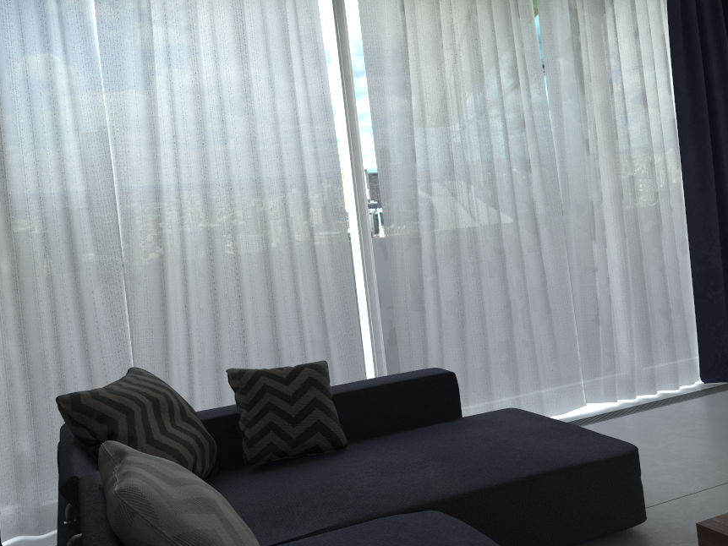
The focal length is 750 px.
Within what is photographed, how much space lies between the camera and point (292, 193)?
12.3 ft

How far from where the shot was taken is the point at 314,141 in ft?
12.2

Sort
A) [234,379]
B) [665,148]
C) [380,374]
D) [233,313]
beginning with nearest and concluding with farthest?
[234,379] → [233,313] → [380,374] → [665,148]

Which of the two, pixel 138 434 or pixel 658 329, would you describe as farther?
pixel 658 329

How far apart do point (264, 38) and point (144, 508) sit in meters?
2.70

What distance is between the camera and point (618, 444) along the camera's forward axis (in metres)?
2.69

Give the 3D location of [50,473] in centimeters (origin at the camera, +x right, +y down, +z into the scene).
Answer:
(-137, 87, 332)

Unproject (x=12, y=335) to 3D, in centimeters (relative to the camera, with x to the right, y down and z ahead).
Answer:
(-152, 27, 325)

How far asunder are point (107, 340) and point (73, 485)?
1532 mm

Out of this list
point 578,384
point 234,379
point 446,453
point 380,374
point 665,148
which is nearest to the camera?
point 446,453

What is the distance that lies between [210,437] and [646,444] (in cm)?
208

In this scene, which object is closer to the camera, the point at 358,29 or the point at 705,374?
the point at 358,29

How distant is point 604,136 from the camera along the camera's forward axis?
172 inches

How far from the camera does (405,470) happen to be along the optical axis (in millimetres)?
2564

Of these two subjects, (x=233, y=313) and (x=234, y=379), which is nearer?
(x=234, y=379)

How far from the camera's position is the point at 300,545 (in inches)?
81.9

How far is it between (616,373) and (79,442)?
3.12 m

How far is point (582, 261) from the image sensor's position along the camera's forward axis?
4.32m

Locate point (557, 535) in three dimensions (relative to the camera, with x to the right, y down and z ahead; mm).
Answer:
(630, 852, 2493)

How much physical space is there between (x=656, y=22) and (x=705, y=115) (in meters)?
0.65

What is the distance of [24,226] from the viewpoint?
3.28 m

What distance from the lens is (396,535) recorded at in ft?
6.80

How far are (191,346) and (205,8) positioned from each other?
1632mm
